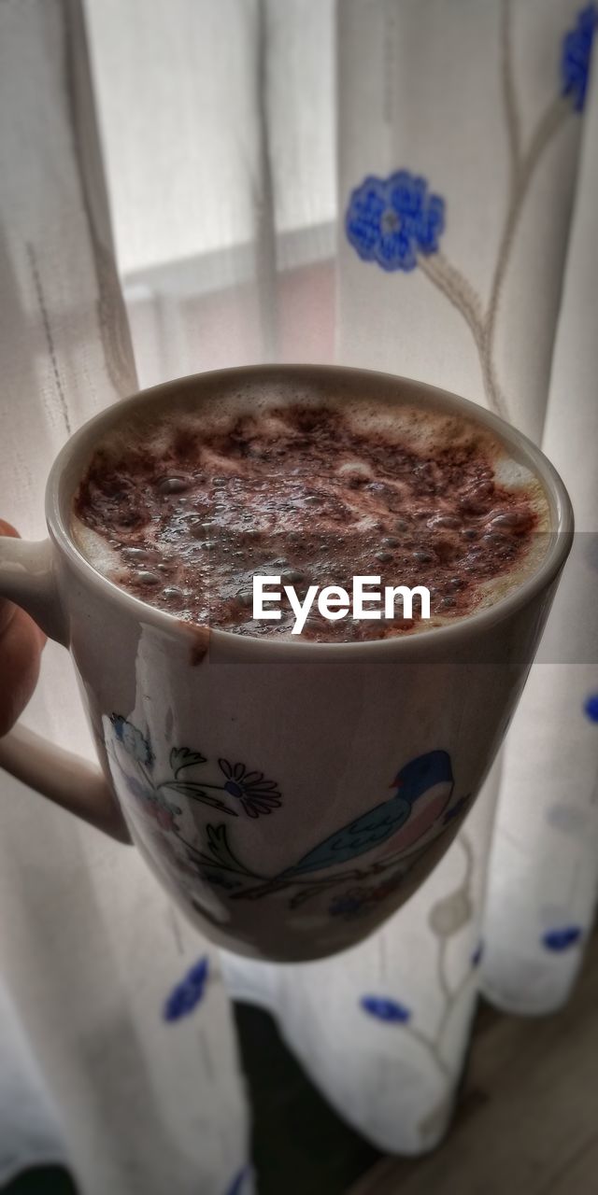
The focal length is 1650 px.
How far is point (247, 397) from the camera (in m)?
0.300
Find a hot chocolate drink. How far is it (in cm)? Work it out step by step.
Position in the image: (310, 511)
Edges: (77, 507), (547, 517)
Span in pixels = √((547 - 77)² + (517 - 507)²) = 470 px
Physical span ≈ 8.1 cm
Distance from the camera = focal length · physical span / span in pixels = 1650 · 8.1 / 470 = 28.4 cm
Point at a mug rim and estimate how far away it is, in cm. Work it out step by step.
Position in the image: (297, 643)
Edges: (46, 493), (569, 532)
Span in pixels = √((569 - 46)² + (532 - 493)²) = 524 px
Physical span ≈ 8.5 cm
Distance from the camera = focal length · physical span / span in pixels = 1650 · 8.5 / 524 = 26.8 cm
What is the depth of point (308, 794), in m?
0.265
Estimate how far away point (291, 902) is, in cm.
28.9
